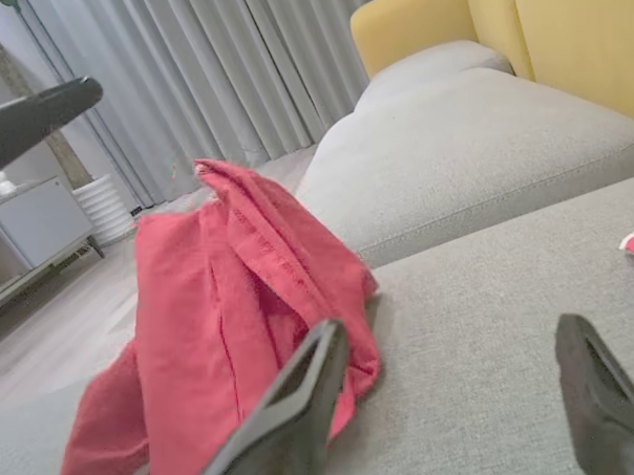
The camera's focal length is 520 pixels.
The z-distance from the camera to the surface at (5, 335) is 255 centimetres.
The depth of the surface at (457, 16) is 258 centimetres.
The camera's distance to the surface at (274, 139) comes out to 391 centimetres.
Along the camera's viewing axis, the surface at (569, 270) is 29 centimetres out.
